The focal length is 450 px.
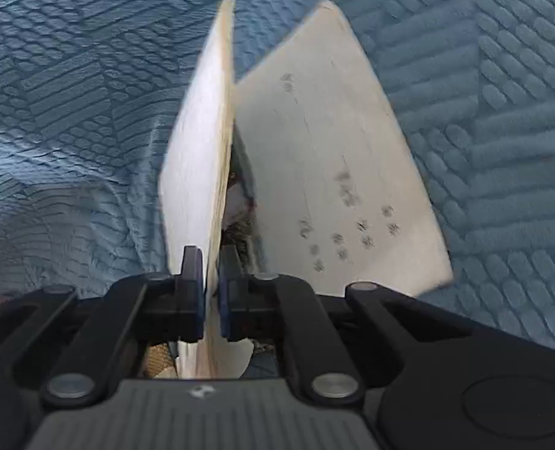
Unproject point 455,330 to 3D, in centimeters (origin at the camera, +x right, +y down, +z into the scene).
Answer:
(3.3, 2.0, 7.7)

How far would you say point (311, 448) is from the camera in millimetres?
51

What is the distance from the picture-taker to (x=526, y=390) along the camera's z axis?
0.058 m

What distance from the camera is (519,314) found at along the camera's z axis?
0.549 feet

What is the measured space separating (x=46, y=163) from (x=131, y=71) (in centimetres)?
10.8

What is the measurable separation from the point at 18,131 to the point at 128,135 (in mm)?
95

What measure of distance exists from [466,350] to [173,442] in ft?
0.155

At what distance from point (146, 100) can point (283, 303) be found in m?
0.309

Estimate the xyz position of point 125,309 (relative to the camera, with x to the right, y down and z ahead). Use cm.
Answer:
(-2.8, 1.7, 8.1)

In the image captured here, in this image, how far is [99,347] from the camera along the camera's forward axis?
0.220 ft

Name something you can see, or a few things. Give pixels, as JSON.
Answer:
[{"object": "white card", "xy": [201, 144]}]

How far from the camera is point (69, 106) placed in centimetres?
32.3

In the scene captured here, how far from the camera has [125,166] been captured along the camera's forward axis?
1.257 feet

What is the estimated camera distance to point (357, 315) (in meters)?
0.089

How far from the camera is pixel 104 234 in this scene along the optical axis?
404mm
